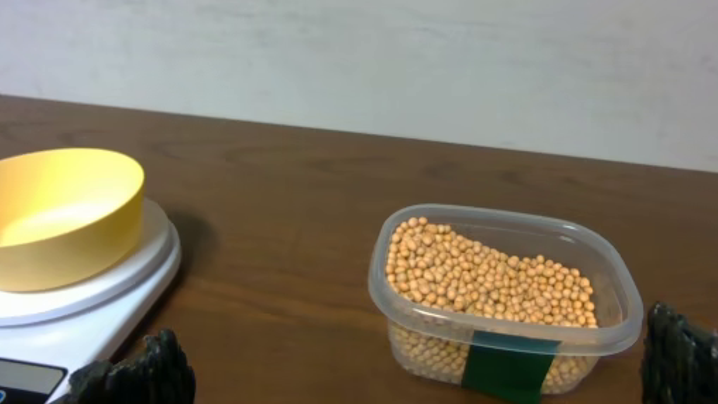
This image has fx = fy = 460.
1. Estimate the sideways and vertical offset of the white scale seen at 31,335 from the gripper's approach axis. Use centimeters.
22.1 cm to the left, 11.2 cm down.
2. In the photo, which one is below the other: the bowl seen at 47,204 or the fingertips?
The fingertips.
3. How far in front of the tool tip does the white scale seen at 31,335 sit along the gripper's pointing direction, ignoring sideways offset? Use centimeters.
13.9 cm.
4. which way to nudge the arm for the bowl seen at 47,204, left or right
Left.
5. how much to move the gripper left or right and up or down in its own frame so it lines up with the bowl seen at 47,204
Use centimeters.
26.3 cm to the left, 6.8 cm down.
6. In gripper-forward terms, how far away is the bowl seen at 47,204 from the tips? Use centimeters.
23.0 cm.
